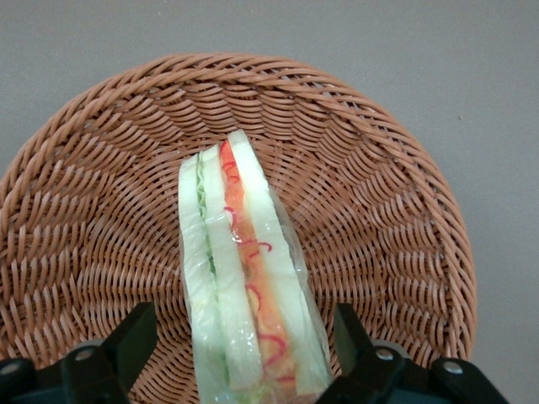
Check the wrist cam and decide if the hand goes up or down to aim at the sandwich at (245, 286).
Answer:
up
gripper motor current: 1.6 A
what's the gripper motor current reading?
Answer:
The gripper motor current is 1.6 A.
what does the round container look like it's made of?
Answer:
woven wicker or a similar material
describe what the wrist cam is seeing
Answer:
A wrapped sandwich with white bread, some green and an orange-red filling lies in a round brown basket. Two dark gripper fingers reach in from the bottom edge, one on each side of it. The background is plain grey.
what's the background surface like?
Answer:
plain, flat grey surface
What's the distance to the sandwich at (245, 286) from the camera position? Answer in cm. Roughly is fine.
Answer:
13 centimeters
